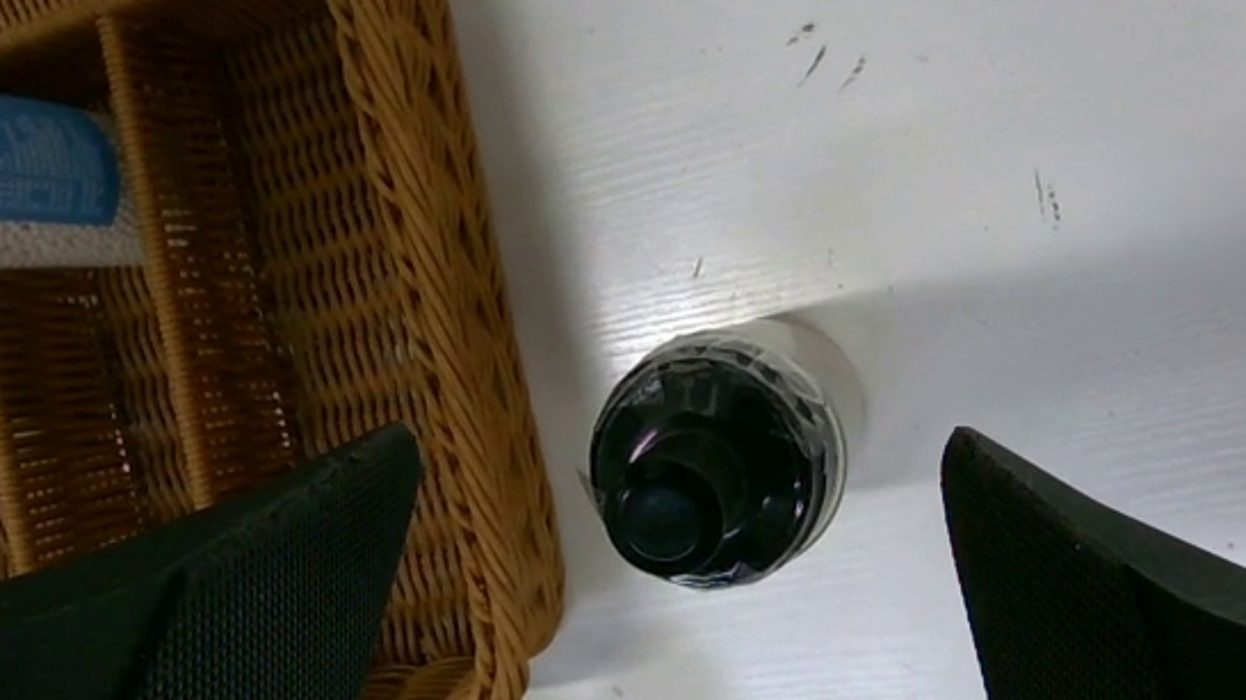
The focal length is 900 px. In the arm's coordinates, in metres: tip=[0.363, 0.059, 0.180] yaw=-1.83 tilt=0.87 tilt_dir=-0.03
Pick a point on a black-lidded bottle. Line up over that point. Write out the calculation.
Black-lidded bottle: pixel (719, 443)
Where the gripper would land: (752, 406)
Offset right in the picture ≈ -0.005 m
Offset up in the picture ≈ -0.008 m
Picture right, in the arm's axes = (cos(yaw), sin(yaw)) = (cos(-1.83), sin(-1.83)) = (-0.256, -0.967)
Picture up, in the arm's axes = (-sin(yaw), cos(yaw)) = (0.967, -0.256)
Move = offset right * picture right + offset up * picture up = -0.005 * (-0.256, -0.967) + (-0.008) * (0.967, -0.256) = (-0.006, 0.007) m
New position = tip + move = (0.363, 0.059) + (-0.006, 0.007) = (0.357, 0.066) m
Length of the move = sqrt((-0.006)^2 + 0.007^2) = 0.009 m
Lined up before moving (within 0.02 m)? 0.009 < 0.02, so yes
